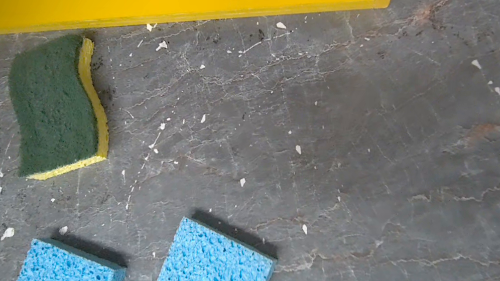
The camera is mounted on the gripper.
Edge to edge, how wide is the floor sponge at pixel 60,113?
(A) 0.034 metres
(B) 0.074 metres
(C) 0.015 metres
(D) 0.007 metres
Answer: B
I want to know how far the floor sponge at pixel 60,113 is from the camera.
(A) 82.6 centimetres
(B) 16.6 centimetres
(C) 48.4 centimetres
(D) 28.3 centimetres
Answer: D
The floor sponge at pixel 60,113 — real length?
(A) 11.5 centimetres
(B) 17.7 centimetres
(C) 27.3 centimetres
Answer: A
